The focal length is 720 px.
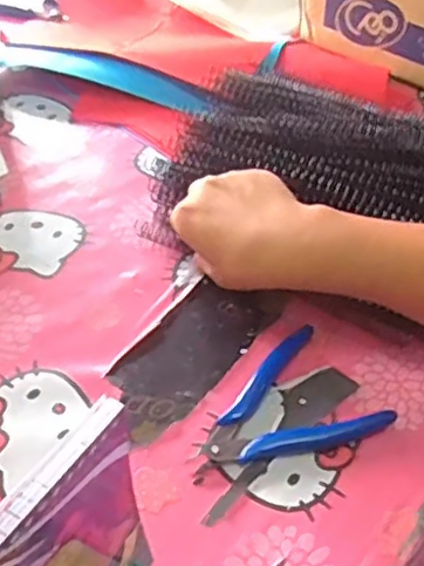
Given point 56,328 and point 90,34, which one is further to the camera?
point 90,34

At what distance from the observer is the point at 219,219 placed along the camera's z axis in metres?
0.441

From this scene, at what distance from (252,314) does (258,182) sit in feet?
0.324

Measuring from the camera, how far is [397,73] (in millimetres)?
681

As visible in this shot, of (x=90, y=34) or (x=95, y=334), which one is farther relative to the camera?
(x=90, y=34)

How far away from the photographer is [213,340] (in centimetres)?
48.5

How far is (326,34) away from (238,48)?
0.101 meters

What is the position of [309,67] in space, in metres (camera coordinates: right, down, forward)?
(0.096, -0.209, 0.689)

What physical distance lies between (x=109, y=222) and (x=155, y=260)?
2.38 inches

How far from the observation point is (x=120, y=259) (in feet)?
1.764

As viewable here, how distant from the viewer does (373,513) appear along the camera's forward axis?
1.287 feet

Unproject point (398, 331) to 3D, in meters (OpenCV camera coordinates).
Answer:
(0.128, 0.033, 0.479)

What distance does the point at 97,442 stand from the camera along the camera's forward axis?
0.862ft

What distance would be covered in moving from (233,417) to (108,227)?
0.663ft

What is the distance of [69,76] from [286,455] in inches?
17.06

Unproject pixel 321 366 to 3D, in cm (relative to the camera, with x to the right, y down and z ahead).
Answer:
(7.2, 5.4, 46.2)

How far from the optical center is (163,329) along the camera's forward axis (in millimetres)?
492

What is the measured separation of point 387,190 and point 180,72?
258 millimetres

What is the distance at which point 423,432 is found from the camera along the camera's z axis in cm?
42.4

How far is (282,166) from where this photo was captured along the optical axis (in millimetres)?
514
